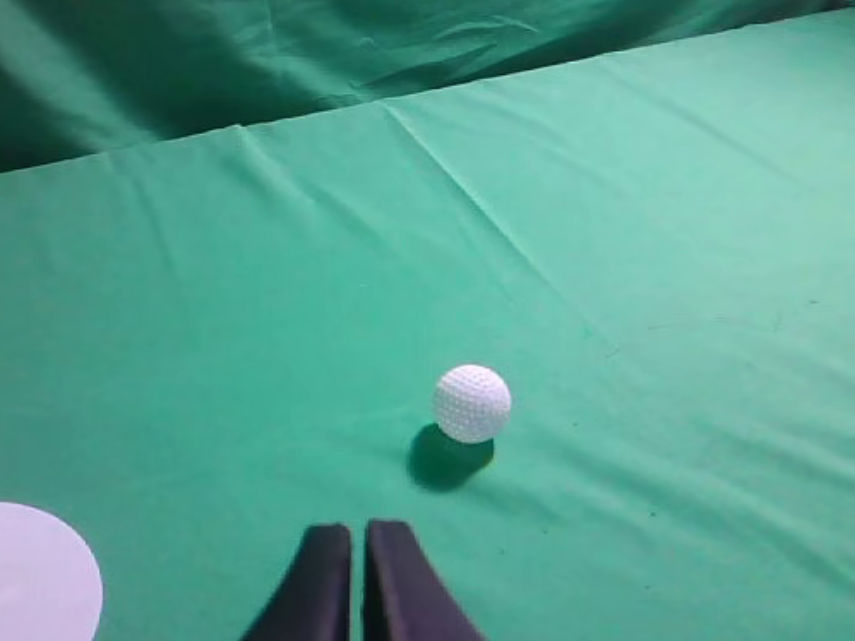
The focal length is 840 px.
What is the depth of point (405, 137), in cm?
70.0
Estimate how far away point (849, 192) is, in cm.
61.0
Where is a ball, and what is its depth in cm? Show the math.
Location: (473, 401)
Opposite edges: (472, 365), (472, 443)
Size in the image = 443 - 365 = 78 px
Physical size ≈ 3.9 cm
Depth = focal length × physical size / size in the image = 840 × 3.9 / 78 = 42.0 cm
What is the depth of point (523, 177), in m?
0.644
